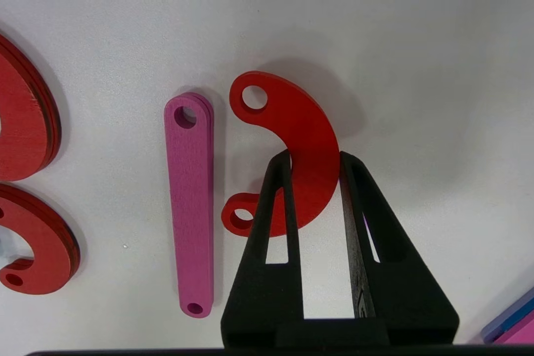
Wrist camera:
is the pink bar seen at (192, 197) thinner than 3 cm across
Yep.

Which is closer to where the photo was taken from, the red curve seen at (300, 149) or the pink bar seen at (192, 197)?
red curve

